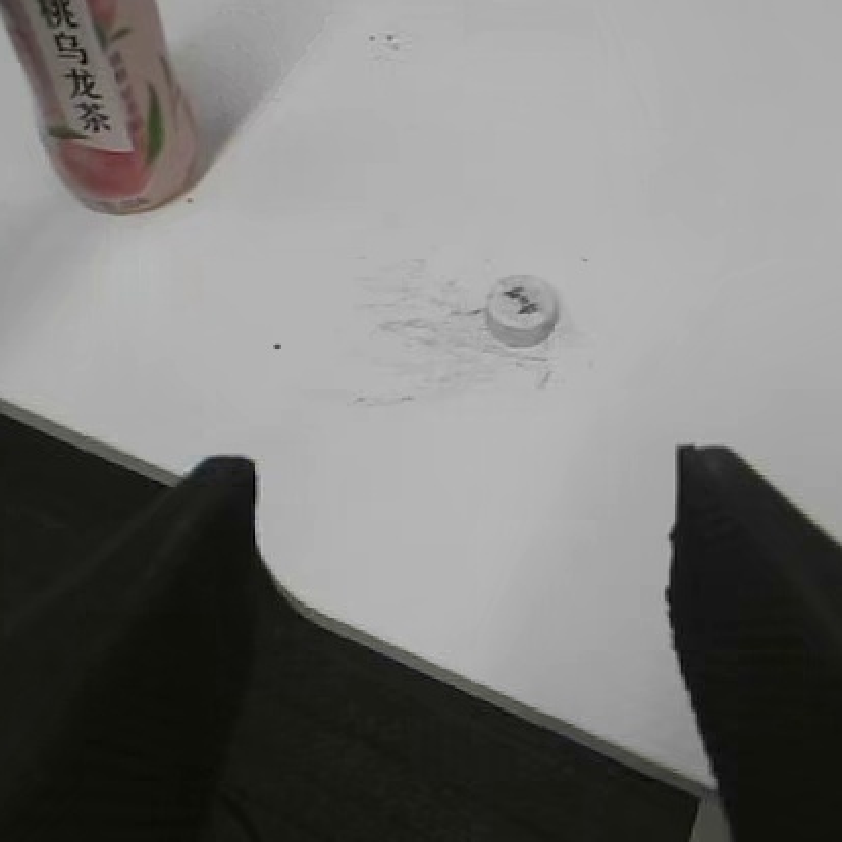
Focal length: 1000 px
Hey, how wide's the cap at 522,308 (centimetres)? Answer: 3.0 cm.
Tell me the distance from the viewpoint to the cap at 522,308. (Unit: centimetres) Answer: 41.1 cm.
